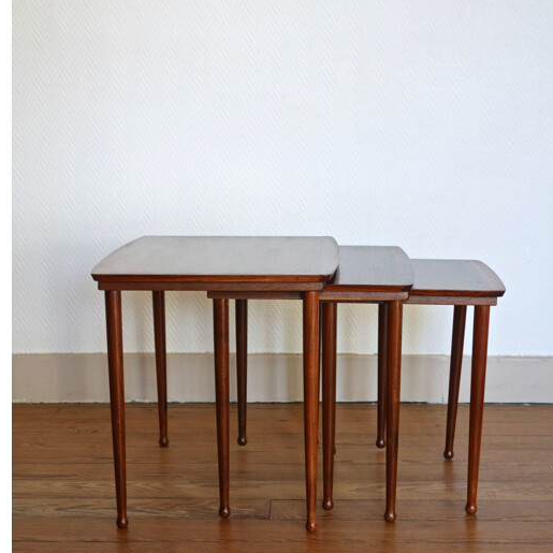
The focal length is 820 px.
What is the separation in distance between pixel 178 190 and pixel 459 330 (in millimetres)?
978

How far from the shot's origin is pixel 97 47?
2499 mm

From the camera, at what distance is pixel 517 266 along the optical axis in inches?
101

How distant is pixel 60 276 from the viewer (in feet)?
8.61

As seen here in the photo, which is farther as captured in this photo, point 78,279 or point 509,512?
point 78,279

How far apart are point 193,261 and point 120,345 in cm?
24

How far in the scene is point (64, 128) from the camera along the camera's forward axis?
8.34 feet

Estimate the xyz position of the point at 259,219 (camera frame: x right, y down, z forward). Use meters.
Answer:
(-0.05, -0.18, 2.55)

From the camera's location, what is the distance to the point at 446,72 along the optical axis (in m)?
2.46

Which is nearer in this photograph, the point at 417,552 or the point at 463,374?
the point at 417,552

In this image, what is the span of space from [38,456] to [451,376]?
3.68ft

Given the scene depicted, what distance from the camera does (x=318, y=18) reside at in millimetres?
2447

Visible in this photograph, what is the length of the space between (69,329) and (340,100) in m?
1.12

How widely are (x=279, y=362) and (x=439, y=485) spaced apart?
756 mm

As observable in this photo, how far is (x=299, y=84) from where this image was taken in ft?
8.15

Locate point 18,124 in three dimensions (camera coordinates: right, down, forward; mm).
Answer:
(-797, -472, 2557)

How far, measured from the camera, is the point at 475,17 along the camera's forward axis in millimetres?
2429

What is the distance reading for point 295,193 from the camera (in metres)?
2.54

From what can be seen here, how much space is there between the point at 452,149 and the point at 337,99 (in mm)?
384

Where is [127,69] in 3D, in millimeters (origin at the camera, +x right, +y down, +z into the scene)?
(-454, -631, 2506)

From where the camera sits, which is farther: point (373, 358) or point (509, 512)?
point (373, 358)
